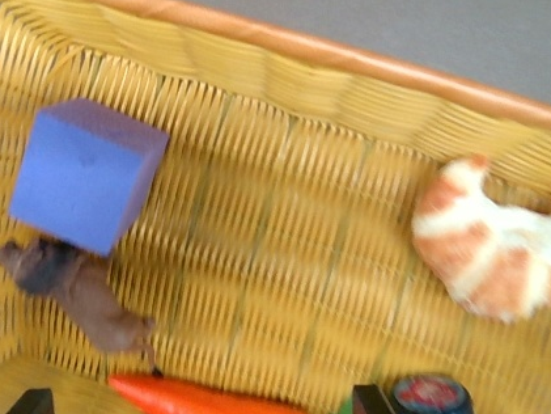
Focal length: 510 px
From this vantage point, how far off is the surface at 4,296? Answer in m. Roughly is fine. 0.33 m
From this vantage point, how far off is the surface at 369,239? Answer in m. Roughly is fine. 0.32 m
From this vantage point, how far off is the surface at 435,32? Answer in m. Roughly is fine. 0.30 m
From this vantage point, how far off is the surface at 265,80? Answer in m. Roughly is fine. 0.27 m
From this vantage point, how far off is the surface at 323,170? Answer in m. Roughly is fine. 0.31 m
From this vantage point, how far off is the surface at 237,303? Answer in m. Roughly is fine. 0.33 m
